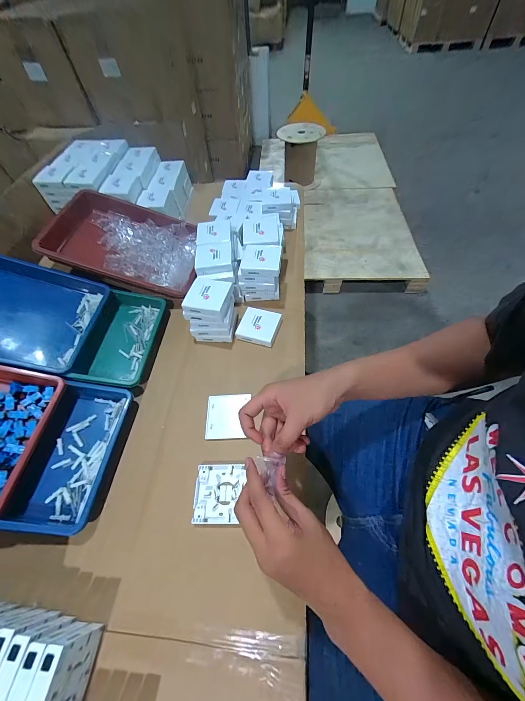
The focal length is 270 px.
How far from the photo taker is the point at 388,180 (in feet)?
7.194

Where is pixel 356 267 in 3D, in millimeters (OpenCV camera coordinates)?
(583, -510, 1663)

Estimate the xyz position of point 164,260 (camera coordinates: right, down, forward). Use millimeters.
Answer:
(-262, -242, 722)

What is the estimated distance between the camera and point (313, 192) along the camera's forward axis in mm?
2059

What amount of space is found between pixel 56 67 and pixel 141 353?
128.1 cm

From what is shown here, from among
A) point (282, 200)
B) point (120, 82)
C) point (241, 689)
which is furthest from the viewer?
point (120, 82)

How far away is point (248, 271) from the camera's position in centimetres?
60.4

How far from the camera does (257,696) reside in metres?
0.334

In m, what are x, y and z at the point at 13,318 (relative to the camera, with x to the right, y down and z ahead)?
(-0.515, -0.067, 0.558)

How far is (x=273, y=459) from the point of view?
324mm

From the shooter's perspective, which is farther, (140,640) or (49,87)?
(49,87)

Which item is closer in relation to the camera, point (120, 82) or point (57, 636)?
point (57, 636)

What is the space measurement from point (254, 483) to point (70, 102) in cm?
167.5

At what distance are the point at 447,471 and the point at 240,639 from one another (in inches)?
13.80

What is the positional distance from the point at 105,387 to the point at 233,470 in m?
0.294

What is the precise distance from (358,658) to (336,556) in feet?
0.252

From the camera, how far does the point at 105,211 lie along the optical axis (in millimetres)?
732

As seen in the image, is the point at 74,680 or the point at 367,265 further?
the point at 367,265

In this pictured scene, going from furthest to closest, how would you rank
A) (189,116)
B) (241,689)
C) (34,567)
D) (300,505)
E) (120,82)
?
(189,116), (120,82), (34,567), (241,689), (300,505)

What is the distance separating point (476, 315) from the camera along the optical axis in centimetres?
162.6

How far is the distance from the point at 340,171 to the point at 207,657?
2.760 m

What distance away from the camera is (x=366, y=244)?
1.824 metres

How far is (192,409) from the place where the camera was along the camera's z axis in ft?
1.934
